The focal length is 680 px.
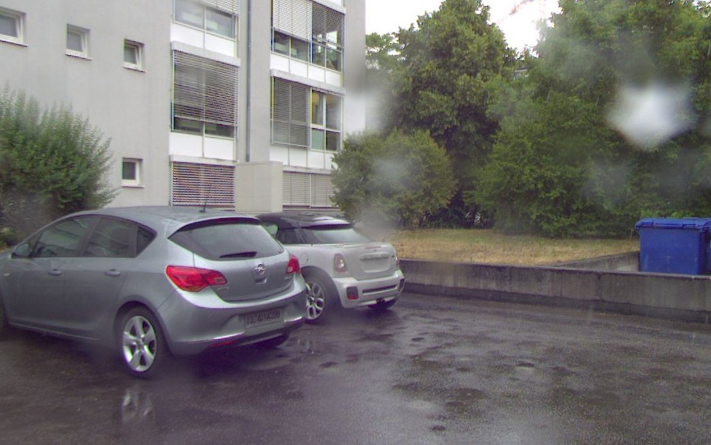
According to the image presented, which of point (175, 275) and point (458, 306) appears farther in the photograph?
point (458, 306)

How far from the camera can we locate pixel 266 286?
21.0ft

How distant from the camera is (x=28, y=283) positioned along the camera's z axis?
7.12 m

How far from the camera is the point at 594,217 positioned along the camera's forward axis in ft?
57.8

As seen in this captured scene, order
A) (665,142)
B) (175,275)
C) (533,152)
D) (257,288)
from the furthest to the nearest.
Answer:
1. (533,152)
2. (665,142)
3. (257,288)
4. (175,275)

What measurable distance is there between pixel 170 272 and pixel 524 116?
48.4ft

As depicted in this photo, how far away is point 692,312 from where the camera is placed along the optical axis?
830cm

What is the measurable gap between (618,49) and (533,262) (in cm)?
933

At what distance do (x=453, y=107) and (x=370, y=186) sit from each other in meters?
15.0

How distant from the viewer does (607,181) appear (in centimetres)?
1787

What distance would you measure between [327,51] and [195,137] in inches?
303

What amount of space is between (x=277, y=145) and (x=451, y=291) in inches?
555

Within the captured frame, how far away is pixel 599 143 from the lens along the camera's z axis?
56.6ft

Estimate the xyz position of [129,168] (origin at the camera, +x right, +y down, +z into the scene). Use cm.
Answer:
(-607, -141, 1834)

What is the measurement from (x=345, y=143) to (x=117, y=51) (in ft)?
25.3

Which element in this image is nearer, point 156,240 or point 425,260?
point 156,240

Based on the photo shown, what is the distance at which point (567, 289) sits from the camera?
30.5 feet

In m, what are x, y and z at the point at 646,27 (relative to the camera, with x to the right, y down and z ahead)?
(7.71, -4.96, 17.75)

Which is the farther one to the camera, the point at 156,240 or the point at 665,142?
the point at 665,142

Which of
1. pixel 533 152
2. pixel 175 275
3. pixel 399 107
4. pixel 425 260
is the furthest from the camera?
pixel 399 107

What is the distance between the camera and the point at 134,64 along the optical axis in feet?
60.7

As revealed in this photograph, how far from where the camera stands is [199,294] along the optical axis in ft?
19.3

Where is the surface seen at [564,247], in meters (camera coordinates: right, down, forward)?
(4.46, 0.52, 14.53)
